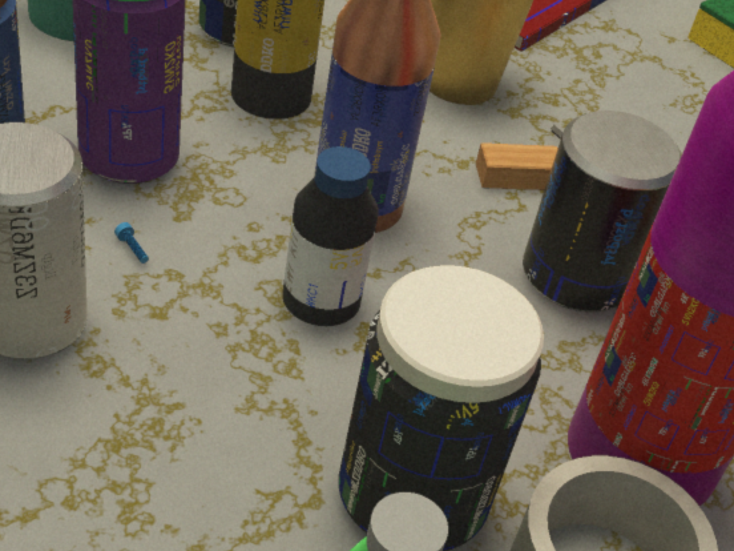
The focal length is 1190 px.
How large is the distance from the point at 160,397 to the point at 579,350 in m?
0.259

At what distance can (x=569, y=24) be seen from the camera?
1.016 meters

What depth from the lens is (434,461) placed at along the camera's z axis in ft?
1.813

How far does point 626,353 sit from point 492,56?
0.341m

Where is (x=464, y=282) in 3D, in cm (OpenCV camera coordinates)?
(4.6, 0.3, 56.5)

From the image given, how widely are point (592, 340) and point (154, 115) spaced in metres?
0.310

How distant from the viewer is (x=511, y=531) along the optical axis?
2.069 ft

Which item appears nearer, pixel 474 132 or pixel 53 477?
pixel 53 477

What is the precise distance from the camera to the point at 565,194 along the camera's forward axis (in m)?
0.712

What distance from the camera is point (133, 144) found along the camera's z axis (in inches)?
29.87

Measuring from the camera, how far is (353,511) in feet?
2.004

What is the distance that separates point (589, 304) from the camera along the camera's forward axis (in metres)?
0.751

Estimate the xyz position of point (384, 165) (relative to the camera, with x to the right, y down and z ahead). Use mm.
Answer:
(11, -69, 747)

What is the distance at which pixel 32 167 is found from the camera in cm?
60.1

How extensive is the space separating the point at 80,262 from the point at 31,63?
11.11 inches

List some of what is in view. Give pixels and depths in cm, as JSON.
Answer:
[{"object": "block", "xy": [515, 165], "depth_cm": 82.8}]
